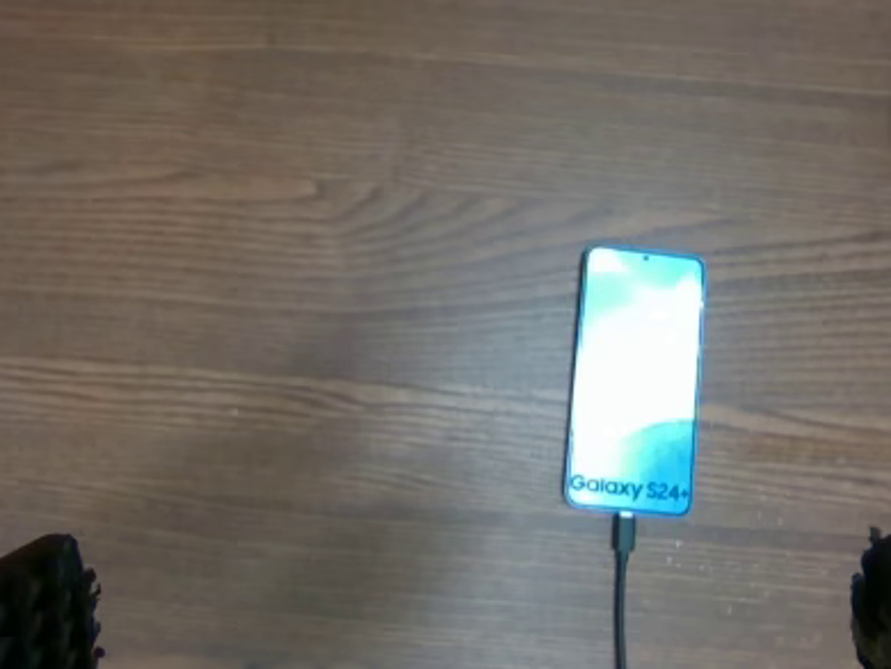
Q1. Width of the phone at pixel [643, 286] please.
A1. 7.4 cm.

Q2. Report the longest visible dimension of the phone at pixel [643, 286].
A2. 15.6 cm.

